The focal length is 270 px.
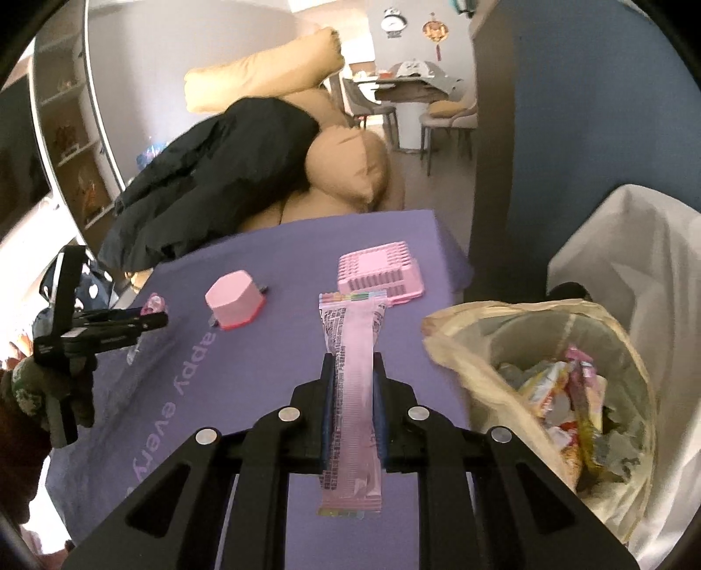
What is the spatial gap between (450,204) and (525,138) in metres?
1.440

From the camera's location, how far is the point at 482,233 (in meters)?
0.694

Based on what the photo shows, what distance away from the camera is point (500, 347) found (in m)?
0.241

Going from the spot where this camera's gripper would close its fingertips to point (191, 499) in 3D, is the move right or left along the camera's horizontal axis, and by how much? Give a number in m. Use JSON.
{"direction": "left", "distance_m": 0.038}

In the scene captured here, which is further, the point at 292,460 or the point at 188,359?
the point at 188,359

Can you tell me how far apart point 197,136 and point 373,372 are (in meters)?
0.821

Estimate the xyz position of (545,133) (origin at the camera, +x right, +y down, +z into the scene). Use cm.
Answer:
(22.5, -18.7, 21.0)

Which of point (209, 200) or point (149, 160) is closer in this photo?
point (209, 200)

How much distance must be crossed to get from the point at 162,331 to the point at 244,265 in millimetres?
157

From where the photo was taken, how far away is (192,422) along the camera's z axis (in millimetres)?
200

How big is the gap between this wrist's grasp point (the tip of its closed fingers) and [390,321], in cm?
12.3

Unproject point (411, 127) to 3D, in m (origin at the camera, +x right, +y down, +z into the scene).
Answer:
(0.592, -1.633, 2.237)

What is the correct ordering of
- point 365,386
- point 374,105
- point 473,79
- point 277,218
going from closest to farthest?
1. point 365,386
2. point 277,218
3. point 473,79
4. point 374,105

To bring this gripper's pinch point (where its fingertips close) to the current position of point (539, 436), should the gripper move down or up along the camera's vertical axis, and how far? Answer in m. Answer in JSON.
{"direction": "down", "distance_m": 0.052}

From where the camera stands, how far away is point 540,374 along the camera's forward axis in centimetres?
20.8

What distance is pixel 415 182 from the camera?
1.873 metres

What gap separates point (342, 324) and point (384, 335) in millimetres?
107

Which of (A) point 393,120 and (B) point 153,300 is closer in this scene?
(B) point 153,300

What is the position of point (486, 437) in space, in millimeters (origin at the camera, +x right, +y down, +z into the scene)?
(42, 44, 67)

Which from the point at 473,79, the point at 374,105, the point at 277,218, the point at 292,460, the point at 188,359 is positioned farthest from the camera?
the point at 374,105

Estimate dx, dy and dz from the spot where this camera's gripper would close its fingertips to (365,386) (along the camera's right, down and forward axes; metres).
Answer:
(0.005, 0.002, -0.019)

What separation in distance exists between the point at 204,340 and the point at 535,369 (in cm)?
36.1

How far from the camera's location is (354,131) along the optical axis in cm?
47.9

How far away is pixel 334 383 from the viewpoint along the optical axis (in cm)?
10.8

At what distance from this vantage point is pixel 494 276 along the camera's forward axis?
379 mm

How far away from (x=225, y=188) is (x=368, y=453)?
1.735 feet

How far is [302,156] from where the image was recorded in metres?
0.601
